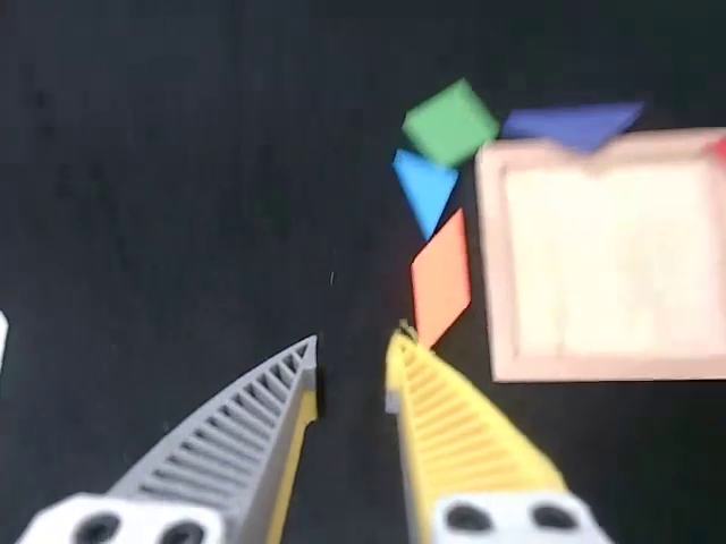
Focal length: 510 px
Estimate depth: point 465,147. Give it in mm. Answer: Looks like 259 mm.
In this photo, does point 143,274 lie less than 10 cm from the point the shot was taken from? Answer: No.
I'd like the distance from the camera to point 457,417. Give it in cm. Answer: 9.9 cm from the camera.
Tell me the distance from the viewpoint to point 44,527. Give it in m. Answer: Somewhere near 0.069 m.
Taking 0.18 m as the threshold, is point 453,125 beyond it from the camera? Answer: Yes.
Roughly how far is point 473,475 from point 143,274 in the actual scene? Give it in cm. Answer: My estimate is 23.6 cm.
